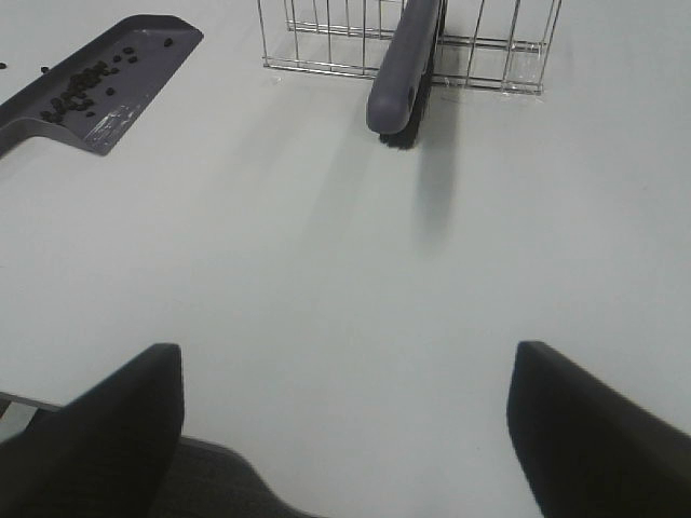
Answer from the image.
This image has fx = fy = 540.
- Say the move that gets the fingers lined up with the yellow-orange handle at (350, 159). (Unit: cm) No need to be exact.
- The camera can't see the yellow-orange handle from here.
